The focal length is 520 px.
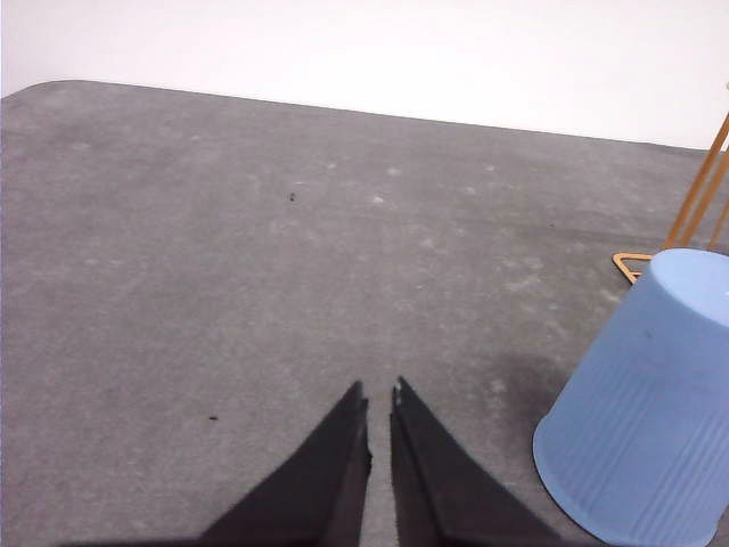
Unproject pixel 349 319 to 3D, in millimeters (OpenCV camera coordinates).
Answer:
(-19, 29, 324)

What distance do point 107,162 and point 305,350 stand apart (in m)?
0.309

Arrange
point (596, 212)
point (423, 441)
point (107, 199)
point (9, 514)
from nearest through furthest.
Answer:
point (423, 441), point (9, 514), point (107, 199), point (596, 212)

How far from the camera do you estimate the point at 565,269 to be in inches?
16.08

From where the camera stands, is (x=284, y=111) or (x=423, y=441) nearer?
(x=423, y=441)

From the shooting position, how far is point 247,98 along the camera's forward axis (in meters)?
0.690

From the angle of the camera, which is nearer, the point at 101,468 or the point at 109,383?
the point at 101,468

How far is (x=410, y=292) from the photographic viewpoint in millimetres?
357

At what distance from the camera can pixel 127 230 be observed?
38.0 cm

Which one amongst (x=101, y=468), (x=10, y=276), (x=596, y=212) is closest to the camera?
(x=101, y=468)

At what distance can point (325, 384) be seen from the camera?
0.903ft

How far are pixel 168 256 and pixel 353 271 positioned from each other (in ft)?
0.420

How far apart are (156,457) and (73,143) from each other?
397 mm

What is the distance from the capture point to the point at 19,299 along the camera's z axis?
0.304 meters

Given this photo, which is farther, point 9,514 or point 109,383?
point 109,383

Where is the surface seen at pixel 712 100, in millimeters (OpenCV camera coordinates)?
(441, -228, 687)

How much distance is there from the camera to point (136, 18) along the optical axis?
63.5 cm

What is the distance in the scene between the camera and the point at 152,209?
41.1 cm

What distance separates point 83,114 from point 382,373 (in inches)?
19.35

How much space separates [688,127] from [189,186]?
0.652 meters

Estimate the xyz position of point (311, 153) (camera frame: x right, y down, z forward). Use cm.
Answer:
(-7.2, -12.8, 55.3)

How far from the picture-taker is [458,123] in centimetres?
70.8

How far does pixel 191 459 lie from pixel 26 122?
48.2 centimetres
